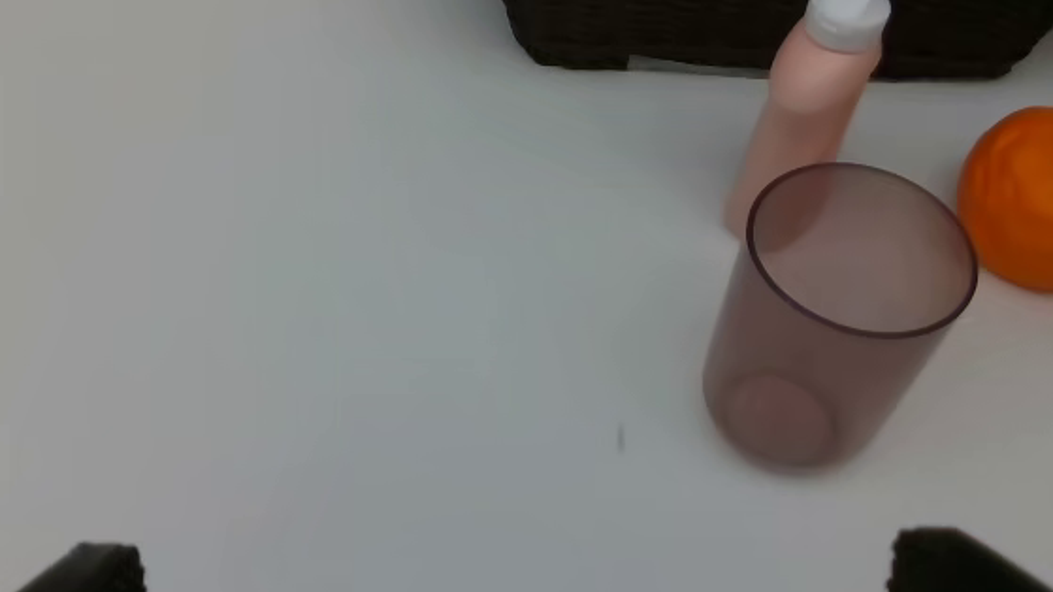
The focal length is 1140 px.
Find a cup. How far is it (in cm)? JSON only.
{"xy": [854, 278], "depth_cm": 38.0}
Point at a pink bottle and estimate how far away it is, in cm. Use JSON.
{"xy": [824, 65], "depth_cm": 40.3}
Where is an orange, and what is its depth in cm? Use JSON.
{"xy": [1016, 197], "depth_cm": 43.5}
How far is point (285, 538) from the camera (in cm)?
38.7
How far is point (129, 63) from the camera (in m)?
0.514
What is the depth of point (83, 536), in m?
0.384
